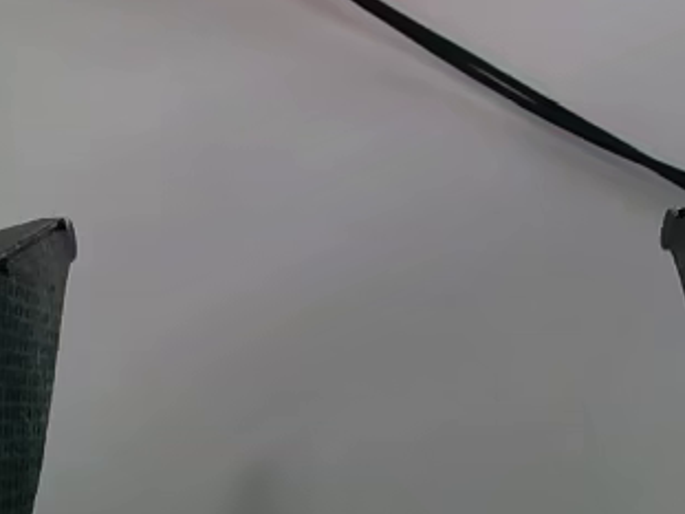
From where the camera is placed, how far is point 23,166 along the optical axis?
169mm

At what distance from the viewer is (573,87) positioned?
0.603 ft

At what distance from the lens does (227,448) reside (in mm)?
136

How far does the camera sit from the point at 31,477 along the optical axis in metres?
0.08

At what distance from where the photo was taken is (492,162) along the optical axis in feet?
0.56

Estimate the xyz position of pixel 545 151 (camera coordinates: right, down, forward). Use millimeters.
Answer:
(40, -21, 174)

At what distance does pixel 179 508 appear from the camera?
0.432 ft

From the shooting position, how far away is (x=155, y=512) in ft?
0.43

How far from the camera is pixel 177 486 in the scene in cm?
13.3

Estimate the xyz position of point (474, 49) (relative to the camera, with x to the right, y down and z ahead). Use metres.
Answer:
(0.029, -0.045, 0.189)

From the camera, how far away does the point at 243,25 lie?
0.19 metres
